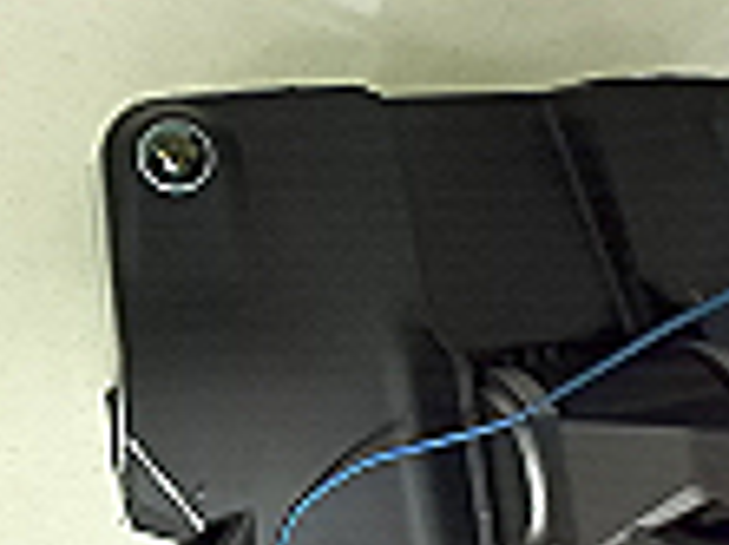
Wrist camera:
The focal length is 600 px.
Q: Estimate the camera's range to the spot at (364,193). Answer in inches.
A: Around 18.0 inches.
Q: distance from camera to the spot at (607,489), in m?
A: Around 0.317 metres.
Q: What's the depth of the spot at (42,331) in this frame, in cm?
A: Around 64.6 centimetres.
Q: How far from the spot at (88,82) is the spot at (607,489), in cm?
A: Around 68.3 centimetres.
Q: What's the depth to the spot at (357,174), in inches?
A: Around 18.1 inches.
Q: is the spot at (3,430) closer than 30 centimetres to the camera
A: No.
